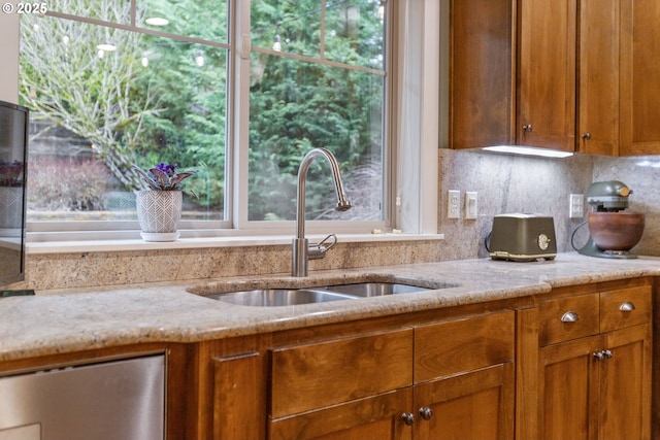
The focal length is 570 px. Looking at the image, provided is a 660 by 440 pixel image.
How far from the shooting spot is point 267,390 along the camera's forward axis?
1141 millimetres

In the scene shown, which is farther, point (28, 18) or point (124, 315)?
point (28, 18)

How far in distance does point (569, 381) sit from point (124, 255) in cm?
150

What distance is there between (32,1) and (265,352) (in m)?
1.19

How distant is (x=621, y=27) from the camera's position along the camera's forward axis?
265 cm

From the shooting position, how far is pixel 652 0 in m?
2.62

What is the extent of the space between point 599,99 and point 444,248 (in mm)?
1009

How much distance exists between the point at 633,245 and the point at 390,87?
4.45 feet

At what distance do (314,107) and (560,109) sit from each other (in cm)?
105

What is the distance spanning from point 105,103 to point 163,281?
564 millimetres

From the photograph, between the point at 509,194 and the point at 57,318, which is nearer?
the point at 57,318

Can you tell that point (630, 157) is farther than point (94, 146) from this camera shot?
Yes

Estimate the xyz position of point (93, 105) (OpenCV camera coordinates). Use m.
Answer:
(-0.70, -0.34, 1.68)

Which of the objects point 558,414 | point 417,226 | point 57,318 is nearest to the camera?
point 57,318

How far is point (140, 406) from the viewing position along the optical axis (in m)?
1.03

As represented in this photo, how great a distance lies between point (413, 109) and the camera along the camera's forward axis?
7.59ft

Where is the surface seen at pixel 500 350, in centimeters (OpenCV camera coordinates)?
(48, 37, 160)

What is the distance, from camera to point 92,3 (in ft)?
5.48

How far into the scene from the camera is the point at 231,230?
6.34ft

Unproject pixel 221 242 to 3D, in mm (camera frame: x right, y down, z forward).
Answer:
(-329, 69, 1726)

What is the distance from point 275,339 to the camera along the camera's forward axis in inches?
45.6

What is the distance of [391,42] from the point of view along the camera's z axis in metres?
2.37

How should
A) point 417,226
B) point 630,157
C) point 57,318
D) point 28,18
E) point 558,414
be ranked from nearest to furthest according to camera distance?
point 57,318 < point 28,18 < point 558,414 < point 417,226 < point 630,157
